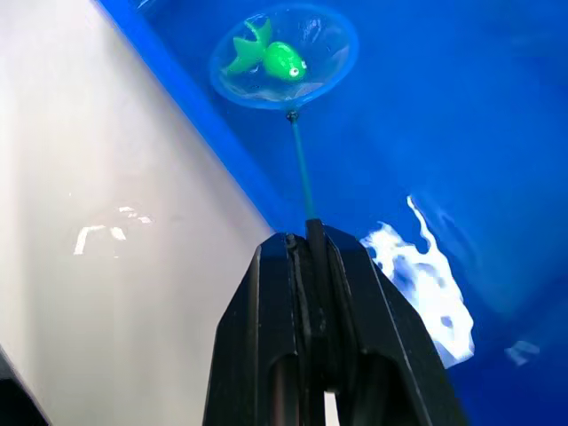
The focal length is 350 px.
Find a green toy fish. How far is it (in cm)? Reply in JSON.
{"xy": [282, 62], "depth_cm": 15.8}
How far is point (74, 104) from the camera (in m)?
0.203
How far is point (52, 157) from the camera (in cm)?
19.9
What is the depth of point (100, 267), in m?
0.182
